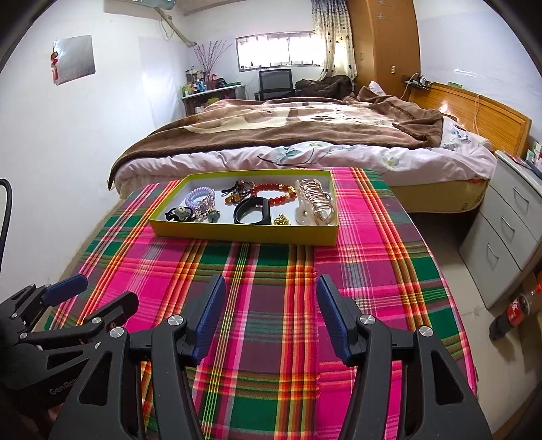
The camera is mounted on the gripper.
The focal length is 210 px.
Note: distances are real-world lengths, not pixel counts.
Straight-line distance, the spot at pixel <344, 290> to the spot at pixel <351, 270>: 2.9 cm.
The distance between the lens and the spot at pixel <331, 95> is 195.2 cm.
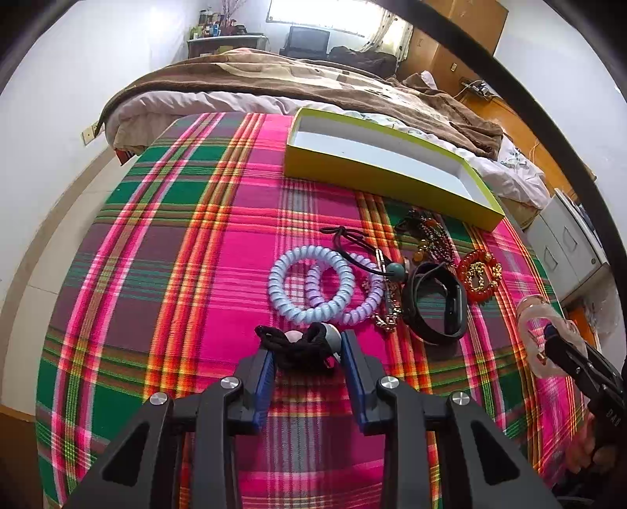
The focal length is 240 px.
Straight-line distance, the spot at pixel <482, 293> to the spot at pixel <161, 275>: 26.1 cm.
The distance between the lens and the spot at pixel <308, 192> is 21.4 cm.
